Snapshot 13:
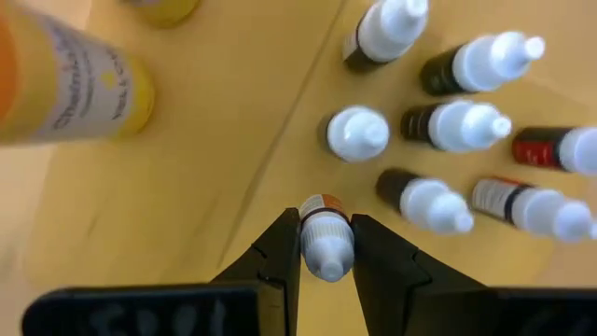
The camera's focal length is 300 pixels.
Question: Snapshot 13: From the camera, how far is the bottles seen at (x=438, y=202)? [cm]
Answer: The depth of the bottles seen at (x=438, y=202) is 9.5 cm.

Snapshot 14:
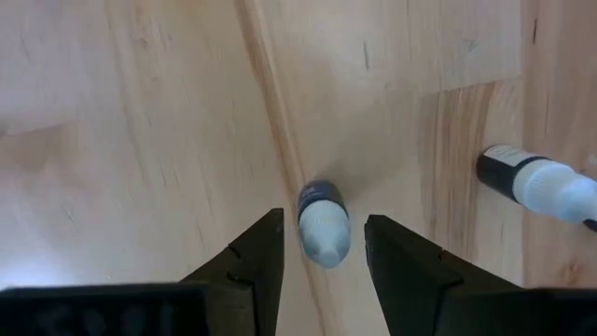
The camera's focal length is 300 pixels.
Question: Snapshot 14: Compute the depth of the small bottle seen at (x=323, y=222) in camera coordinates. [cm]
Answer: The distance between the lens and the small bottle seen at (x=323, y=222) is 9.6 cm.

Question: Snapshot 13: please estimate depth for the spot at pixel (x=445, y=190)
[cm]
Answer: From the lens, the spot at pixel (x=445, y=190) is about 9.8 cm away.

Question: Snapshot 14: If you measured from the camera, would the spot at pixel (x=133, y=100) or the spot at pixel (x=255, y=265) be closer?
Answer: The nearer to the camera, of the spot at pixel (x=133, y=100) and the spot at pixel (x=255, y=265), is the spot at pixel (x=255, y=265).

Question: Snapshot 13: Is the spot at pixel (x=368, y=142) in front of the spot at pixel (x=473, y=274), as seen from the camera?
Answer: Yes.

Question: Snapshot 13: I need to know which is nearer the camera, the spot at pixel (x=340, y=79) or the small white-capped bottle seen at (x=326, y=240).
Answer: Checking the spot at pixel (x=340, y=79) against the small white-capped bottle seen at (x=326, y=240), the one with less depth is the small white-capped bottle seen at (x=326, y=240).

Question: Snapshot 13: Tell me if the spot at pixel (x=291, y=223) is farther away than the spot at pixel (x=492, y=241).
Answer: No.

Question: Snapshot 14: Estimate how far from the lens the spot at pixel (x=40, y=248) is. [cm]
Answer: The range from the camera to the spot at pixel (x=40, y=248) is 13.6 cm.

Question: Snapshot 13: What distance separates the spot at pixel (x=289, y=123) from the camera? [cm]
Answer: The spot at pixel (x=289, y=123) appears at a camera distance of 12.8 cm.

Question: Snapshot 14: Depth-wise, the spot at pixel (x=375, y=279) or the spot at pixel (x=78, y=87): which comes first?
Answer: The spot at pixel (x=375, y=279) and the spot at pixel (x=78, y=87) differ in depth, and the closer of them is the spot at pixel (x=375, y=279).

